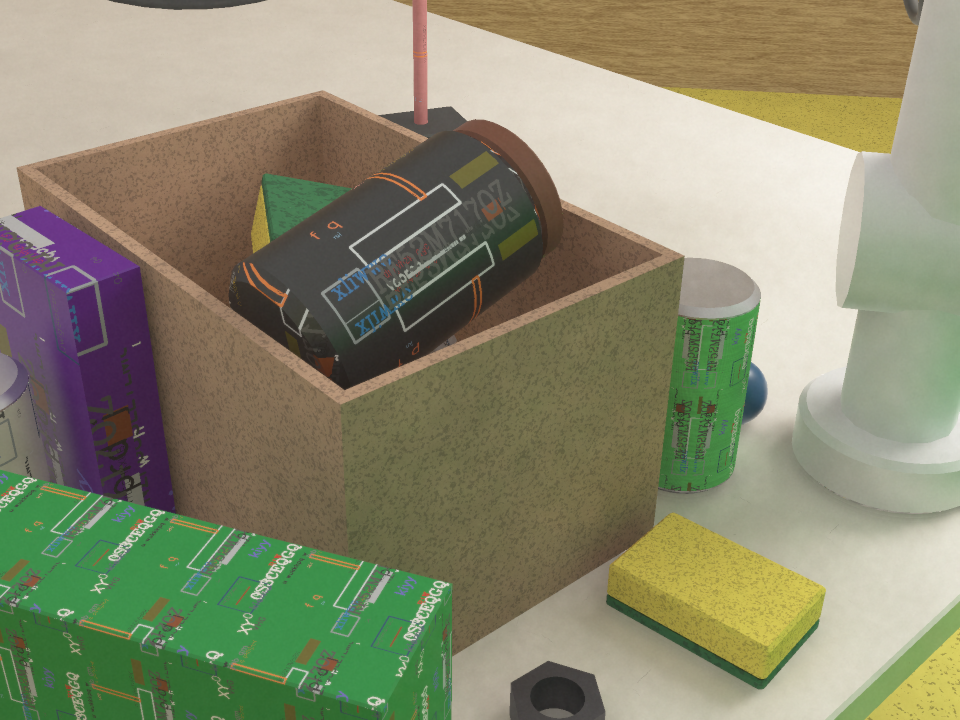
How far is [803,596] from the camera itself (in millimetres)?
589

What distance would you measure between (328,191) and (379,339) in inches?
7.74

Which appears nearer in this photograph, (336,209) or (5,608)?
(5,608)

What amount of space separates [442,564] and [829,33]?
2758mm

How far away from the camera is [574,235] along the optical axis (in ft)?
2.049

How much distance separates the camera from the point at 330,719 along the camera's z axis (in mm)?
363

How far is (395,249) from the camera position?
525 millimetres

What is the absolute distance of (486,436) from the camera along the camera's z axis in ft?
1.757

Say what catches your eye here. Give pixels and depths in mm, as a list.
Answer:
- sponge [716,598]: 587 mm
- can [708,375]: 653 mm

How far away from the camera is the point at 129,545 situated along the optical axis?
0.413m

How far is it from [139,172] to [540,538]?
316 millimetres

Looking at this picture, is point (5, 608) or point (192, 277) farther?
point (192, 277)

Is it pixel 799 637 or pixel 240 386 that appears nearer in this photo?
pixel 240 386

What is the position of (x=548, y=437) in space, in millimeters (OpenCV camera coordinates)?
(32, 36, 567)

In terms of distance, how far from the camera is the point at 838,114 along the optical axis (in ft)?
9.735

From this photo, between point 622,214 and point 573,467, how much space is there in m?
0.472

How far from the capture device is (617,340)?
57.2cm

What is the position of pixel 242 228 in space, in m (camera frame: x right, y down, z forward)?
(-0.149, -0.082, 0.765)
